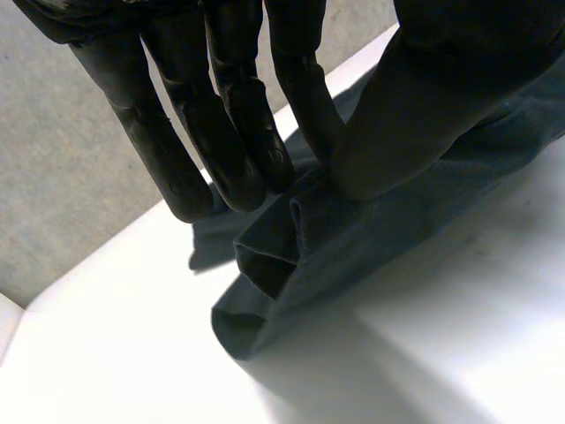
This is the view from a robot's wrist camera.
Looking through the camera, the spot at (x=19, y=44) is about 0.609 meters away.
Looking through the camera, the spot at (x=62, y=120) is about 0.675 meters away.
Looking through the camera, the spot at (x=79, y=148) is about 0.704 meters away.
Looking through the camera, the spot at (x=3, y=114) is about 0.631 meters away.
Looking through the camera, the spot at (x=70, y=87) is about 0.664 meters away.
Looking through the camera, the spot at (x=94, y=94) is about 0.685 meters away.
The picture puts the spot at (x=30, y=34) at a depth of 0.610 meters.
